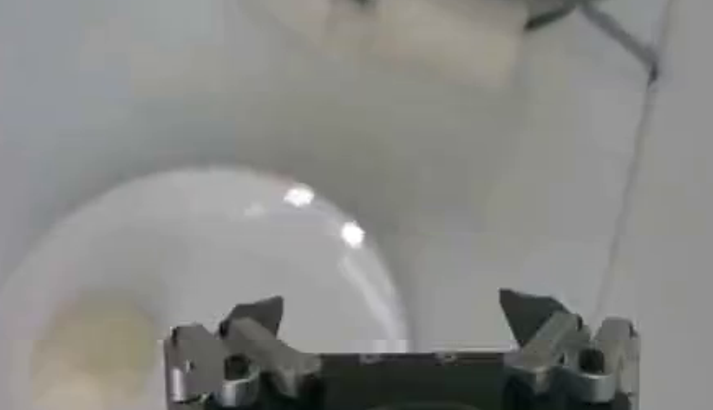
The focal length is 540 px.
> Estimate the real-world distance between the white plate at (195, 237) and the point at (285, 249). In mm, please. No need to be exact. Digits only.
69
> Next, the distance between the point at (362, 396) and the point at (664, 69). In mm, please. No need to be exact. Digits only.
569
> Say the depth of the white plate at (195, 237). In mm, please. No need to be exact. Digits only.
413
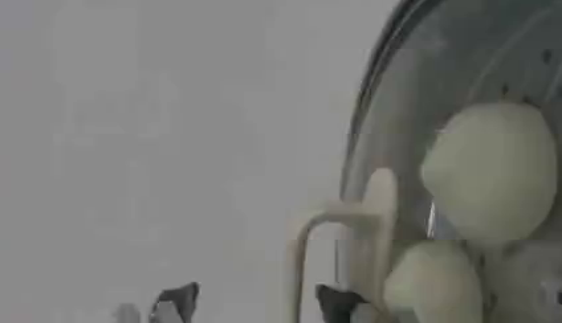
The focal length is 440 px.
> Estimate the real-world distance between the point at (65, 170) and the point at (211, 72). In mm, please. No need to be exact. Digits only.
219
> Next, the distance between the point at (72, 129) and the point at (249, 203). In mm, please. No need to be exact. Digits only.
239
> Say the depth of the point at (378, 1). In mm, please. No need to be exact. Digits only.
592
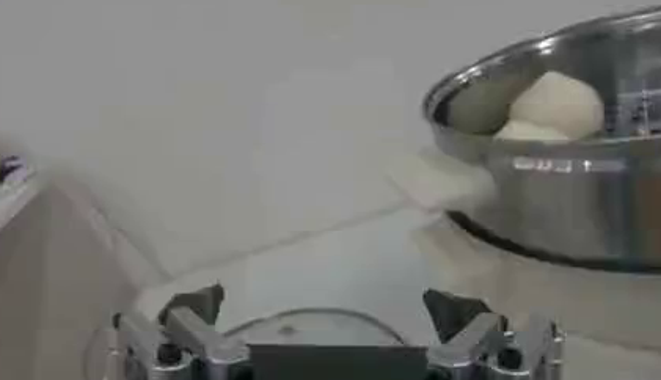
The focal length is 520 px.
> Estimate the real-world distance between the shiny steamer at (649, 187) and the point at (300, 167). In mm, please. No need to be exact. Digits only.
498
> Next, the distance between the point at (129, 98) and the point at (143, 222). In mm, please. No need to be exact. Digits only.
175
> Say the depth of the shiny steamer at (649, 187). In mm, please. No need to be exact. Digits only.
252
